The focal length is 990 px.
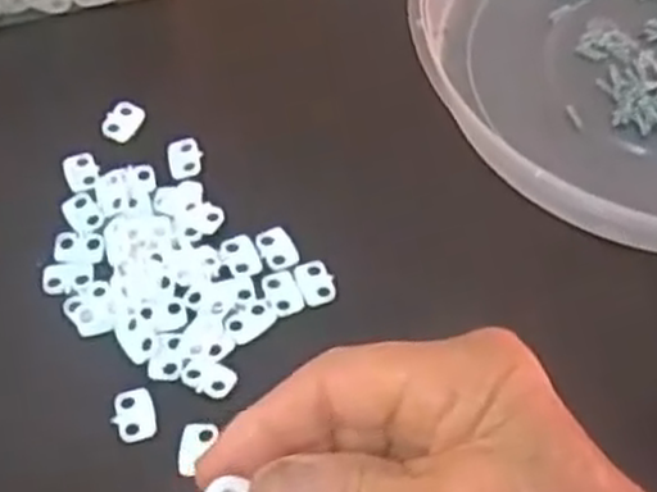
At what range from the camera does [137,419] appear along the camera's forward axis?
0.34 meters

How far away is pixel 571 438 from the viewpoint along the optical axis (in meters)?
0.23

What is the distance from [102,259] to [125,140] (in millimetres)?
61

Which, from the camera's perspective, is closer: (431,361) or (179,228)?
(431,361)

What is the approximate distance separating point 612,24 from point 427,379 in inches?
10.66

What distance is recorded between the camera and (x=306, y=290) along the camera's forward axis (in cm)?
37.4

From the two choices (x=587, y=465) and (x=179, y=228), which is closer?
(x=587, y=465)

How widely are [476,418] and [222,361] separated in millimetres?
140

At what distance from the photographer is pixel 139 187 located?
0.40m

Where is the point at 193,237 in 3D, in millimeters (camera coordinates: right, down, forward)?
(-52, -3, 386)

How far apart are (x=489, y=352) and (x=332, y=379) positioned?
0.04 metres

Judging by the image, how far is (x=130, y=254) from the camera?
38.0cm

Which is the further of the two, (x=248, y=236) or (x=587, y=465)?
(x=248, y=236)

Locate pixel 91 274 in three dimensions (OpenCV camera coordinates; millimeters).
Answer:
(-89, 11, 379)

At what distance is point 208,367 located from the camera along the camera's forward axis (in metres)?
0.35

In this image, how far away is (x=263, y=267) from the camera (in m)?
0.38

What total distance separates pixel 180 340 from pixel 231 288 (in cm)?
2.8

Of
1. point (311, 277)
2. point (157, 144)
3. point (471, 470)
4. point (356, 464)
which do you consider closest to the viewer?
point (471, 470)

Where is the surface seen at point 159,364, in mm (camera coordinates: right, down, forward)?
(-60, 42, 355)

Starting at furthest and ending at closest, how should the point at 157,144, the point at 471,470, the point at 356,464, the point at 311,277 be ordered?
the point at 157,144 > the point at 311,277 > the point at 356,464 > the point at 471,470

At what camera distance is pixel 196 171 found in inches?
15.93

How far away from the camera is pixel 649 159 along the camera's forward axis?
1.338 feet

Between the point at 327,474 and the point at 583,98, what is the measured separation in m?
0.24
